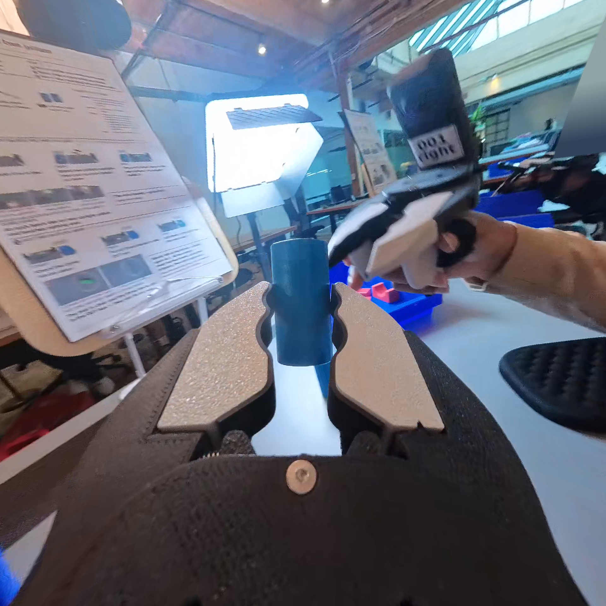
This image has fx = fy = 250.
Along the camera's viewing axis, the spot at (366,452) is 5.7 cm out.
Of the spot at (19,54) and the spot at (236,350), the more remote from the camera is the spot at (19,54).
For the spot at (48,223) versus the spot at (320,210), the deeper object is the spot at (320,210).
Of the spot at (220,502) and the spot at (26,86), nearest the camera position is the spot at (220,502).
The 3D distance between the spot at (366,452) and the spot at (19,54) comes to 66.2 cm.
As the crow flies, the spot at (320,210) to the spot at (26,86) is 338.8 cm.
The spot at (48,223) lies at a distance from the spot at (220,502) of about 46.8 cm.
